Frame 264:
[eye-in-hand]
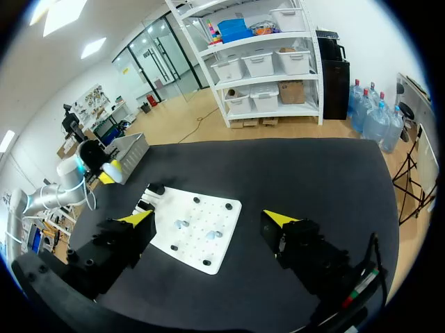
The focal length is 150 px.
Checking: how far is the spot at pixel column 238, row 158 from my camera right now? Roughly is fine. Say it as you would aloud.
thirty-eight centimetres
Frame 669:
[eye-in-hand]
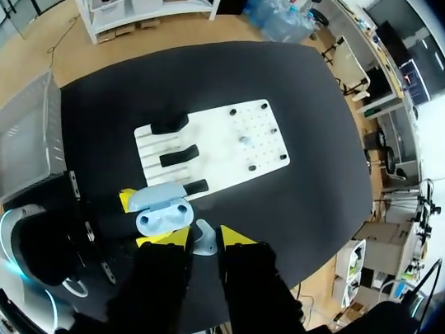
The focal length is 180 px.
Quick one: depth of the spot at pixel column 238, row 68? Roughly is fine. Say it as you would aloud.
thirty-seven centimetres
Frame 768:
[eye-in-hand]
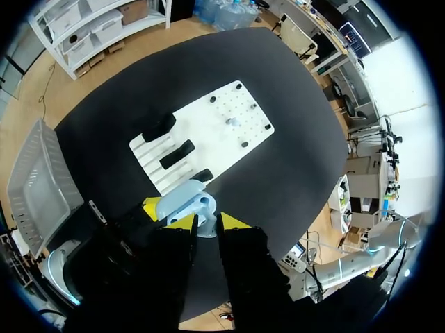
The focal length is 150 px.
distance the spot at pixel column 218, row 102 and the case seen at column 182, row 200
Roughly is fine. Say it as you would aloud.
twenty-five centimetres
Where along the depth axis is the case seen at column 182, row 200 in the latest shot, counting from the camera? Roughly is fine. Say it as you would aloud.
eleven centimetres
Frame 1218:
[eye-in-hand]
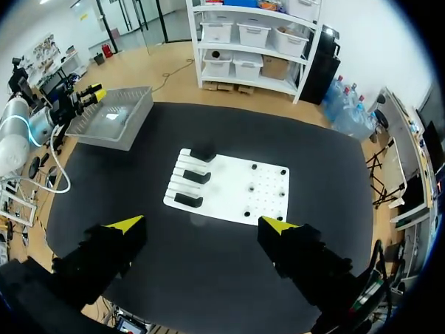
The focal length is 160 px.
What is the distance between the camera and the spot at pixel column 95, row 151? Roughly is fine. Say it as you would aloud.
forty-one centimetres
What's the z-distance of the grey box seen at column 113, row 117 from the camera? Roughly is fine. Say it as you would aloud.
forty-eight centimetres
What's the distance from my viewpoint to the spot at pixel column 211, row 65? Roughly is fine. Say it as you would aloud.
one hundred thirty-eight centimetres
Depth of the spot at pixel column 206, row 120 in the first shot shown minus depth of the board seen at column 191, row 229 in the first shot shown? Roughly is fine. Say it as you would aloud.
one hundred eighty-eight centimetres
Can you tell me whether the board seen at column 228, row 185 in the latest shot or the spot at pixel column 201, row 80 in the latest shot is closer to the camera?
the board seen at column 228, row 185 in the latest shot
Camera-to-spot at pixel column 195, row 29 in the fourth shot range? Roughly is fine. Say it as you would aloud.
one hundred one centimetres
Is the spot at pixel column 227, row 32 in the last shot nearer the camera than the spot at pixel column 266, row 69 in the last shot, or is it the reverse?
the spot at pixel column 227, row 32 in the last shot
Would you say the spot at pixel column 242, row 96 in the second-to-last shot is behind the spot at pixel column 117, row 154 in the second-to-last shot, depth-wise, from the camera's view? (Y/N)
Y
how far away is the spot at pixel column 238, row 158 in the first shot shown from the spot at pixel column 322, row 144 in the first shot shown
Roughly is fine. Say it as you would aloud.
twenty-three centimetres
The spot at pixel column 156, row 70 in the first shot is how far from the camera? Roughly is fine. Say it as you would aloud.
three hundred thirty-three centimetres
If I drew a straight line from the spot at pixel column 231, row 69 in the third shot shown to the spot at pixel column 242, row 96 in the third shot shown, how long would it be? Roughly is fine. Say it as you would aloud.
nine centimetres
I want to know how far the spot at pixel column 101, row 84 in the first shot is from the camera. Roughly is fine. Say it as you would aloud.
two hundred ninety-eight centimetres
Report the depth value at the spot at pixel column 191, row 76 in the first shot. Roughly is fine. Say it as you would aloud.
three hundred twenty-four centimetres
